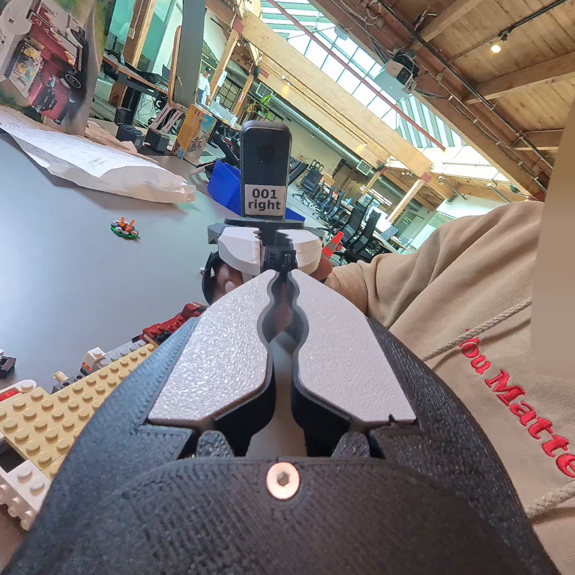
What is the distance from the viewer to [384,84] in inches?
171.76

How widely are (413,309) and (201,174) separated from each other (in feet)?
3.280

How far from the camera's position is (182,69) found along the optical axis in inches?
39.83

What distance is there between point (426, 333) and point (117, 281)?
0.322 metres

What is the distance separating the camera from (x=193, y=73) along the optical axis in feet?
3.728

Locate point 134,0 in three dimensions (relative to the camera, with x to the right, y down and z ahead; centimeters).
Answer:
(-224.9, -421.8, 412.7)

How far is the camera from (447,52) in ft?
13.505

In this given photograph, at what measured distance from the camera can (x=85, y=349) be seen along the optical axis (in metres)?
0.203

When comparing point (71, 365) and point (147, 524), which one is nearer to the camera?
point (147, 524)

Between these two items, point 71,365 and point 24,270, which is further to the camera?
point 24,270

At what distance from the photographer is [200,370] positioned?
7.5cm

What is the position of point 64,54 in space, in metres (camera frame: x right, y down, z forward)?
(-0.355, -0.371, 0.443)

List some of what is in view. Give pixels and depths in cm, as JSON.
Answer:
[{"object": "black brick", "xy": [276, 257], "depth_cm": 14.7}, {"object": "tan brick plate", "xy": [39, 422], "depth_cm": 13.6}]

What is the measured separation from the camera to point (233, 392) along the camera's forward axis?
0.227 ft

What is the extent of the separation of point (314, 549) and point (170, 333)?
209 mm

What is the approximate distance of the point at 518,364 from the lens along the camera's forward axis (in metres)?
0.200

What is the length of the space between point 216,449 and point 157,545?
1.7 centimetres
